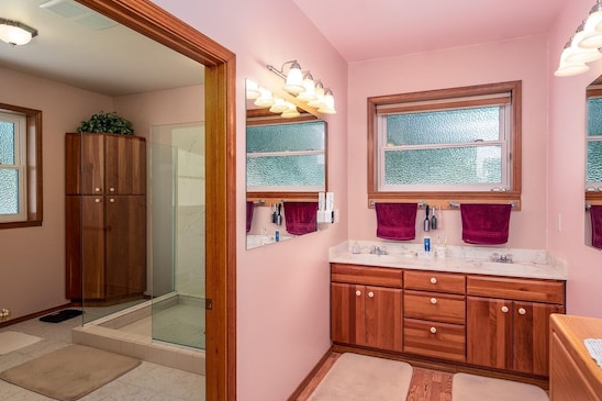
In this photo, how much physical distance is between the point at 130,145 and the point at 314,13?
274 cm

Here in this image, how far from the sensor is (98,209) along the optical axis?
3.85 m

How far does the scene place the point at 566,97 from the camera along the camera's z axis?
2.12m

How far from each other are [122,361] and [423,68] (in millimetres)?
3433

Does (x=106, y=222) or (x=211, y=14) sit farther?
(x=106, y=222)

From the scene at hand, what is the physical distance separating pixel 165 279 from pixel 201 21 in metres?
2.61

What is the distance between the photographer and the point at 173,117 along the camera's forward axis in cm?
405

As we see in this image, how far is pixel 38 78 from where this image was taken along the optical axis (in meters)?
3.74

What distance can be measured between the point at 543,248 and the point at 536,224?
0.64 feet

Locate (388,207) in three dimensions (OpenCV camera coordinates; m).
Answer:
(0.77, 0.06, 2.95)

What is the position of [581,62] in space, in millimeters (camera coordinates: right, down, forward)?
(1388, -683, 1606)

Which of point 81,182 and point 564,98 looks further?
point 81,182

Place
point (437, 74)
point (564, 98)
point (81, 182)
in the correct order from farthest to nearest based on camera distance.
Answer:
point (81, 182) > point (437, 74) > point (564, 98)

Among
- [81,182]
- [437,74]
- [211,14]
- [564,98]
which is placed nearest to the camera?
[211,14]

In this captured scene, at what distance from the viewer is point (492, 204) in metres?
2.60

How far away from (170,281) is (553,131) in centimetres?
344

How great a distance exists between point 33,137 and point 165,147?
1.43 meters

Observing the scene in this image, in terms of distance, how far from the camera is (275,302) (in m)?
2.00

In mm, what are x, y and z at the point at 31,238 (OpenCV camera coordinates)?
(-2789, 400, 3723)

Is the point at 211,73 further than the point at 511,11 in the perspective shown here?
No

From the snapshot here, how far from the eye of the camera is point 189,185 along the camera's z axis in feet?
10.8

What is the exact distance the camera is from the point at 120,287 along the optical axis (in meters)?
3.86

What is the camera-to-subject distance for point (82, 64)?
3.37 m
